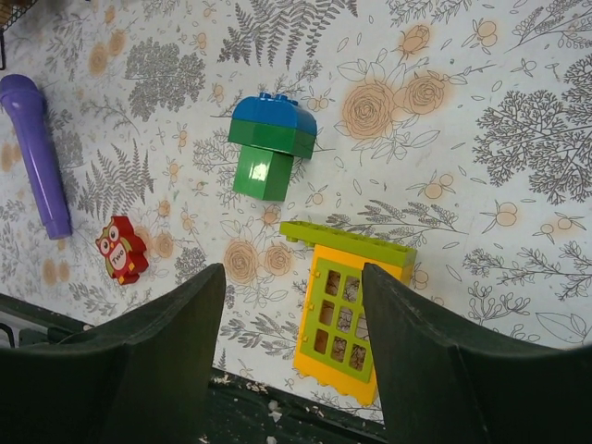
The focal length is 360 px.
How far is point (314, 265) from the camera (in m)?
0.260
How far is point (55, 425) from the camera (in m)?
0.051
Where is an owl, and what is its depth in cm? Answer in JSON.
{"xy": [122, 249], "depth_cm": 39.9}
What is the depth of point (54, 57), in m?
0.499
